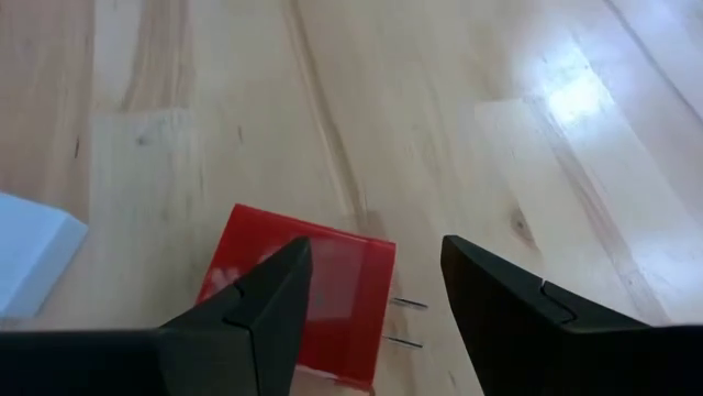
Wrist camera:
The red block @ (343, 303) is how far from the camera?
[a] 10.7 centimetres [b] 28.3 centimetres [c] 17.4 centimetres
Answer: a
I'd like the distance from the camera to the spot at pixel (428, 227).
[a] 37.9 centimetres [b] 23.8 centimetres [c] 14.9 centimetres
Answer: c
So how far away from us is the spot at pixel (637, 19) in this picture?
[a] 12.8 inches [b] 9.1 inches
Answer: b
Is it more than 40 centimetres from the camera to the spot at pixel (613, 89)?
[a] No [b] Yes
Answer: a
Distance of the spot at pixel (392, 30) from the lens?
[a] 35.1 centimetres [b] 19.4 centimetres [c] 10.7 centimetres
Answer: b
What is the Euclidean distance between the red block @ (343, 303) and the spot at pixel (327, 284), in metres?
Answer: 0.007 metres.
